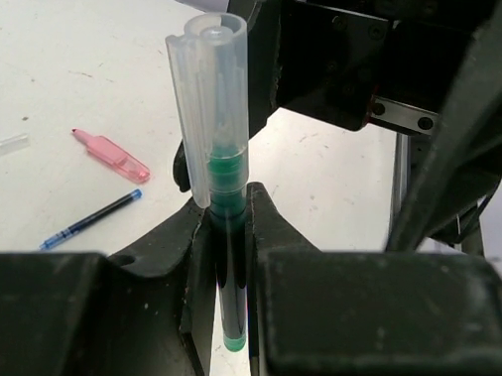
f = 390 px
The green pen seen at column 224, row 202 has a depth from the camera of 0.10 m.
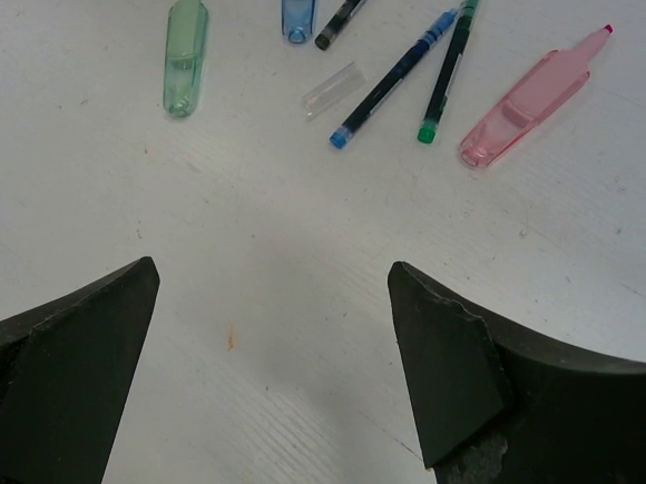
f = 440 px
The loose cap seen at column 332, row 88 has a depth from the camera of 0.27 m.
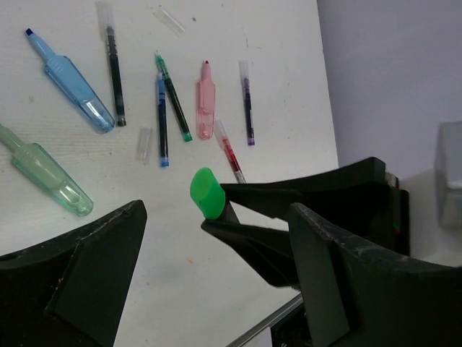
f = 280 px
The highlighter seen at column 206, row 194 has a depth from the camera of 0.19 m.
